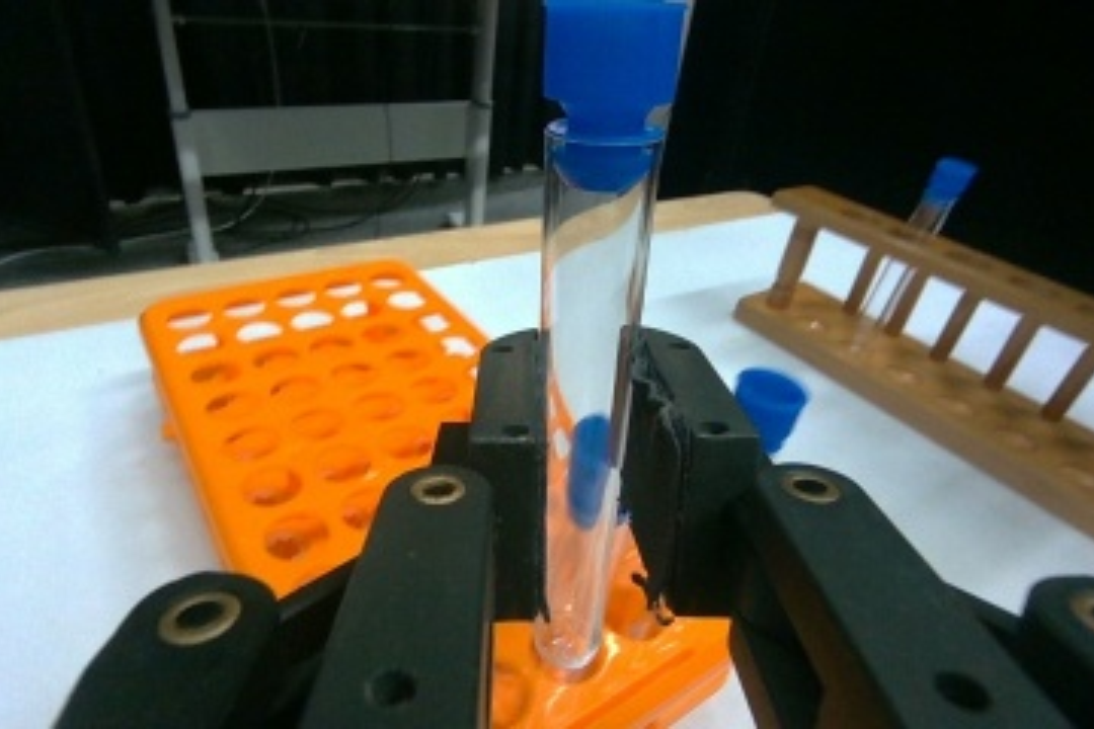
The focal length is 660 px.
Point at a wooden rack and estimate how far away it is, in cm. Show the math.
Pixel: (1080, 469)
Edge pixels: (937, 439), (1034, 278)
Span in the image = √((1034 − 937)² + (439 − 278)²) = 188 px
True span ≈ 8.8 cm
Depth = focal length × true span / span in the image = 660 × 8.8 / 188 = 30.9 cm
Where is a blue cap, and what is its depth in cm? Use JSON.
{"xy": [955, 171], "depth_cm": 31.0}
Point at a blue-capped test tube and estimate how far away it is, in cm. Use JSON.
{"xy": [615, 37], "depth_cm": 6.1}
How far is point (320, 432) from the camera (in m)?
0.23
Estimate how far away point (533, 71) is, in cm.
228.3
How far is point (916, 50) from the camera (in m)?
1.03
